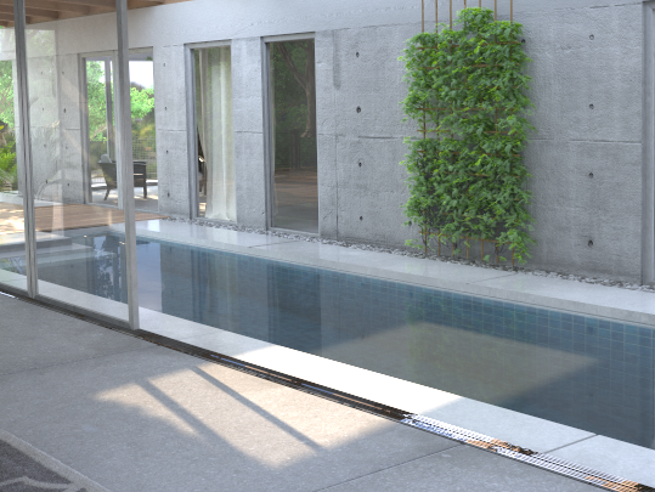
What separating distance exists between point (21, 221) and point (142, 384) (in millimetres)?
3534

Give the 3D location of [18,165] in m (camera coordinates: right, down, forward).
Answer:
(-2.75, -0.72, 9.60)

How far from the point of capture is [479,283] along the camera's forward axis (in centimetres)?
979

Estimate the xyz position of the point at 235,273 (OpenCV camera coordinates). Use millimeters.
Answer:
(-947, 283, 11081)

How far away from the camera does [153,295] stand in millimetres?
9979

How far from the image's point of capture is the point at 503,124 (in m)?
10.4

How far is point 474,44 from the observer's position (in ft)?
34.5

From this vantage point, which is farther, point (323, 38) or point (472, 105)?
point (323, 38)

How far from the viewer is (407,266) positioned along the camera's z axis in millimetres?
10820

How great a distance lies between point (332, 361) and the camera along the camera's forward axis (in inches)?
282

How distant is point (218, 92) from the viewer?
14.5 m

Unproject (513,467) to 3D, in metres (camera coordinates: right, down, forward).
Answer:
(0.87, 1.04, 5.12)

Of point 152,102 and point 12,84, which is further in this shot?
point 152,102

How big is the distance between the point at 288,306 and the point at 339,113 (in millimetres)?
3797

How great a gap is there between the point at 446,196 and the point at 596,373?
417 centimetres

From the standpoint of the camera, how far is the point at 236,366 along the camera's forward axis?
7.05 metres

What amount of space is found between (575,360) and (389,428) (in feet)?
6.78

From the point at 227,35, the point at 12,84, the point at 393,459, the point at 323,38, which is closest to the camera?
the point at 393,459

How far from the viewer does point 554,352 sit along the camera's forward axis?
24.6 ft

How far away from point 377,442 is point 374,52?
7.13 meters

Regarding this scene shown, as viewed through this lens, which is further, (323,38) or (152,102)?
(152,102)

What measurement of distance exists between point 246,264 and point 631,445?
6797mm

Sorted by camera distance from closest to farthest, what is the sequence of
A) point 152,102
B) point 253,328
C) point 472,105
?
point 253,328
point 472,105
point 152,102
